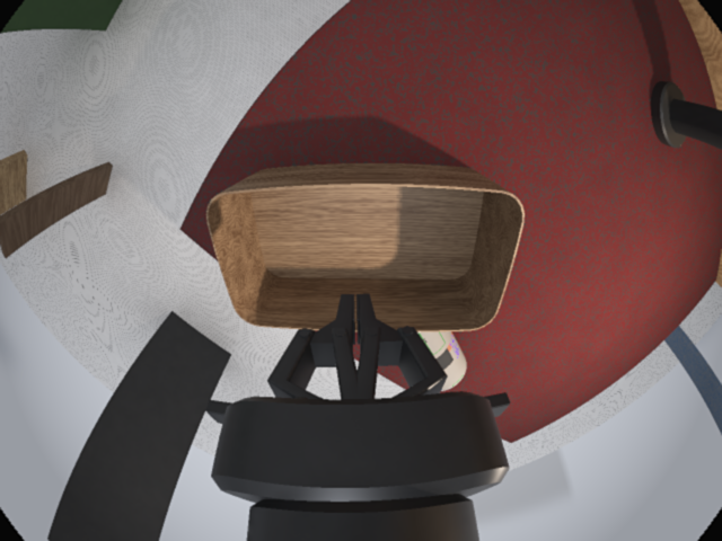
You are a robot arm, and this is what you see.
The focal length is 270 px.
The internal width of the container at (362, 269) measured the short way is 0.122 m.
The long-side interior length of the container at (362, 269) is 0.229 m.
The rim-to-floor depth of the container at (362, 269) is 0.080 m.
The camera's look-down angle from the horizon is 58 deg.
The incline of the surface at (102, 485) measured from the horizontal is 90 deg.
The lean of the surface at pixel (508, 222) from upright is 0 deg.
